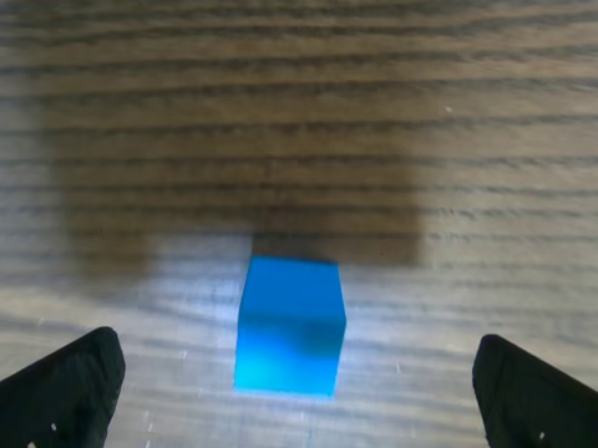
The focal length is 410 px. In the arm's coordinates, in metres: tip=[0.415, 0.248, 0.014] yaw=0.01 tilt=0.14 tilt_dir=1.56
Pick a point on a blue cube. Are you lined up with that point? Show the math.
Blue cube: at (290, 325)
Where the gripper would land: (297, 349)
Offset right in the picture ≈ -0.002 m
Offset up in the picture ≈ 0.007 m
Picture right, in the arm's axes = (cos(yaw), sin(yaw)) = (cos(0.01), sin(0.01)) = (1.000, 0.010)
Picture up, in the arm's axes = (-sin(yaw), cos(yaw)) = (-0.010, 1.000)
Move = offset right × picture right + offset up × picture up = -0.002 × (1.000, 0.010) + 0.007 × (-0.010, 1.000) = (-0.002, 0.007) m
Target = tip + move = (0.415, 0.248) + (-0.002, 0.007) = (0.413, 0.255) m
Length of the move = √((-0.002)² + 0.007²) = 0.007 m
Lined up (within 0.02 m)? 0.007 < 0.02, so yes
